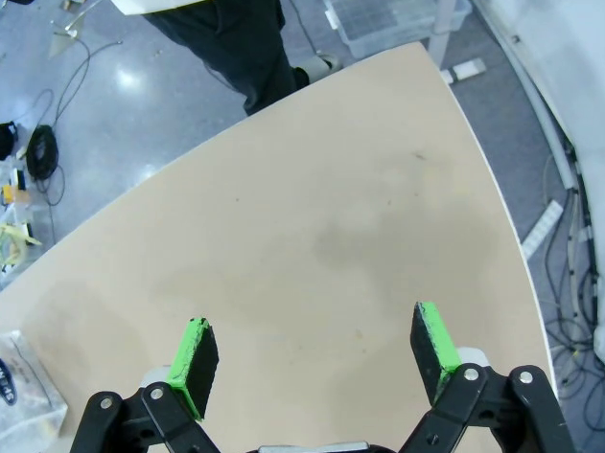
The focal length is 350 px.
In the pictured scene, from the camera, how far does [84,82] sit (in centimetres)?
182.5

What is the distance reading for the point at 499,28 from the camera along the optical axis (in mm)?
1178

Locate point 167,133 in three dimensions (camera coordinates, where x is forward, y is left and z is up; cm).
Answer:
(156.7, 65.6, 45.4)

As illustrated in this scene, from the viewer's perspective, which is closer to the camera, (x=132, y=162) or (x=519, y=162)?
(x=519, y=162)

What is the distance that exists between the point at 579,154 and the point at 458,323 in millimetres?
1222

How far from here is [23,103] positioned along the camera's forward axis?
208.6 centimetres

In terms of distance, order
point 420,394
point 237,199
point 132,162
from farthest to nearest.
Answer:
point 132,162, point 237,199, point 420,394

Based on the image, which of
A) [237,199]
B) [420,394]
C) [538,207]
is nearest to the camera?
[420,394]

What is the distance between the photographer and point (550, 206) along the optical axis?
1161 mm

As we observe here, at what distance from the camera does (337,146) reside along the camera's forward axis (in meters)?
0.411

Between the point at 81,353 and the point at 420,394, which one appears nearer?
the point at 420,394

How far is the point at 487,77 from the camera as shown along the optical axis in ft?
4.037

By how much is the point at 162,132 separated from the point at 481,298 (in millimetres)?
1608

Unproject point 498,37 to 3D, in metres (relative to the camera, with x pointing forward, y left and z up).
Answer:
(1.200, -0.854, 0.835)

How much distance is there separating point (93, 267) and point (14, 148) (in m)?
2.594

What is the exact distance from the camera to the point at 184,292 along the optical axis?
0.462m

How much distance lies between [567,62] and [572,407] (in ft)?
4.705

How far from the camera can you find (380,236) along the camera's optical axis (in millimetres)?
391

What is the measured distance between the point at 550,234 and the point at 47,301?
1.639 metres

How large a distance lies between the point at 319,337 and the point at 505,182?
3.842ft

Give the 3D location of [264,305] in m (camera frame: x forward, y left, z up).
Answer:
(0.427, 0.048, -0.100)

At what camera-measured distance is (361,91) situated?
1.328 ft

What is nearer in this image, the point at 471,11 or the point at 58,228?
the point at 471,11
